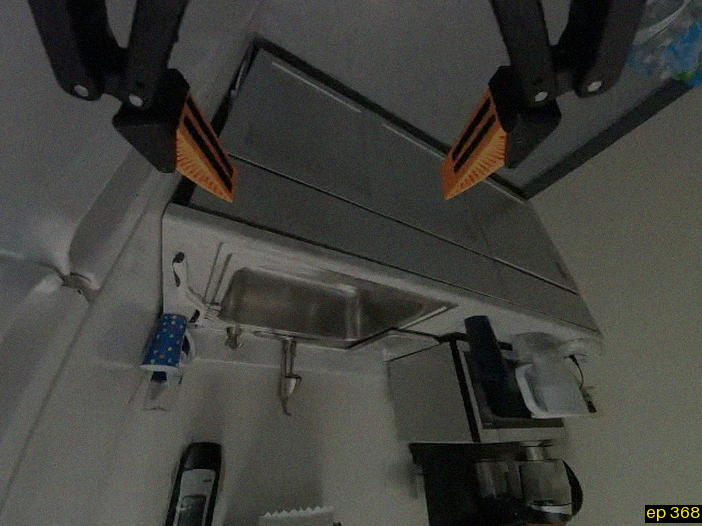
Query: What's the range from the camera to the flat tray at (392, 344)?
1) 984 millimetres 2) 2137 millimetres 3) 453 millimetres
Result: 1)
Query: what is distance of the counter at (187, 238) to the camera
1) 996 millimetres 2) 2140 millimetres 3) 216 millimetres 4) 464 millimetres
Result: 4)
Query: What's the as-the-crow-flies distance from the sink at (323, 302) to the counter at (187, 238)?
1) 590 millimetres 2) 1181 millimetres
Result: 1)
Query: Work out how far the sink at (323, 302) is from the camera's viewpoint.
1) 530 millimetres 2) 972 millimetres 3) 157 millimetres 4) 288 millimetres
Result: 2)
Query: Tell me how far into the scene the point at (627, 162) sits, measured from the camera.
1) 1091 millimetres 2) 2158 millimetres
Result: 1)
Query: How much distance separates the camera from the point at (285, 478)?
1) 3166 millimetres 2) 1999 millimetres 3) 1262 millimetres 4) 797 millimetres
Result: 4)
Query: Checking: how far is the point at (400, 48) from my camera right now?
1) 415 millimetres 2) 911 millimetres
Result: 2)
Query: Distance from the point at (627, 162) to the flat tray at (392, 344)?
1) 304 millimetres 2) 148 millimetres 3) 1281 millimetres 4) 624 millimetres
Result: 3)
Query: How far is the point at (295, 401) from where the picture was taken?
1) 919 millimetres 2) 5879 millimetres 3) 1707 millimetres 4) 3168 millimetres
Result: 1)
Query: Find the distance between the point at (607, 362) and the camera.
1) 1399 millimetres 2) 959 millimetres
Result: 2)
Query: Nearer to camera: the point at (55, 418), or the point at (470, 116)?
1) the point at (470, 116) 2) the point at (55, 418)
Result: 2)
